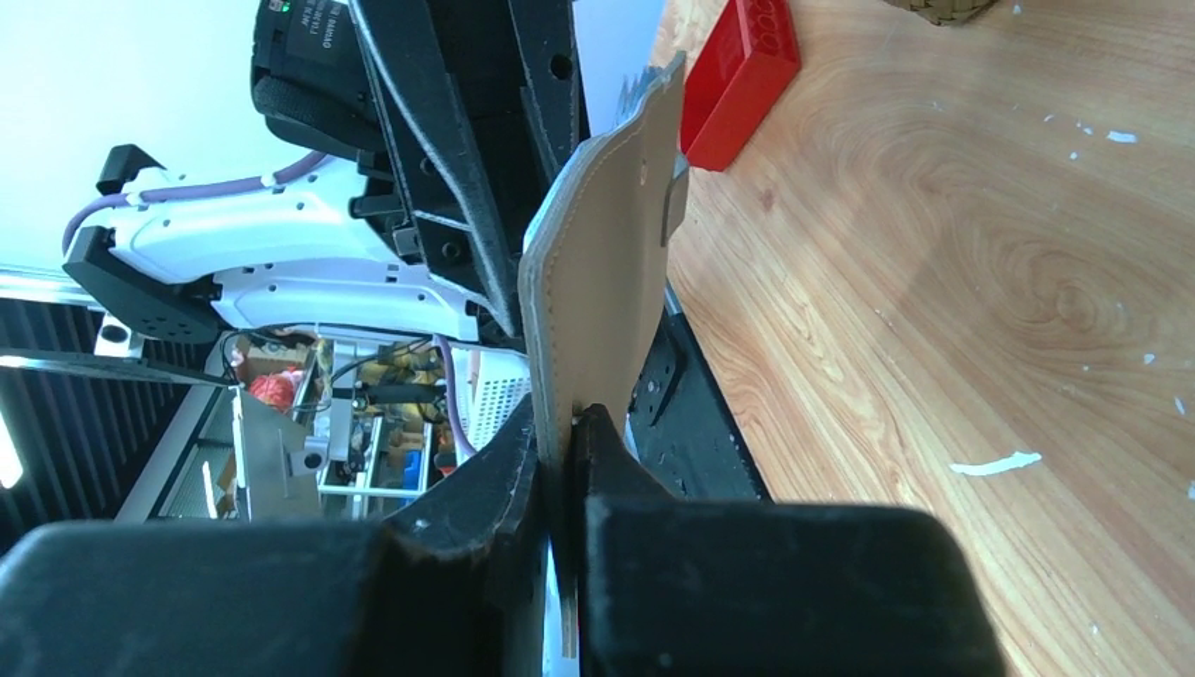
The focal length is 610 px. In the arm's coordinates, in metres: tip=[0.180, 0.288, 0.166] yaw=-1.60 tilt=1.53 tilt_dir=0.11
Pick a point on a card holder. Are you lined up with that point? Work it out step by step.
Card holder: pixel (603, 240)
Where the gripper would land if it went straight down: (1034, 469)
Gap right in the image ≈ 0.039 m (measured parallel to the ground, though from here the point appears left of the landing spot)
Gap up in the image ≈ 0.020 m
Image right, in the arm's axes = (cos(yaw), sin(yaw)) = (cos(-1.60), sin(-1.60)) = (-0.029, -1.000)
Image up, in the arm's axes = (-sin(yaw), cos(yaw)) = (1.000, -0.029)
Move = gap right × image right + gap up × image up = 0.039 × (-0.029, -1.000) + 0.020 × (1.000, -0.029) = (0.019, -0.040) m
Target = tip + move = (0.180, 0.288) + (0.019, -0.040) = (0.199, 0.248) m
Distance to move = √(0.019² + (-0.040)²) = 0.044 m
Lined up (within 0.02 m)? 0.044 ≥ 0.02, so no
